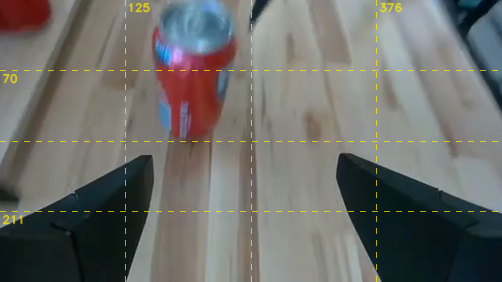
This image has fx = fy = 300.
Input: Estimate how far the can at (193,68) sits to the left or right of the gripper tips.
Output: 3.0 centimeters left
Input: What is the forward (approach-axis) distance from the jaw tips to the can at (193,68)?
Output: 11.3 centimeters
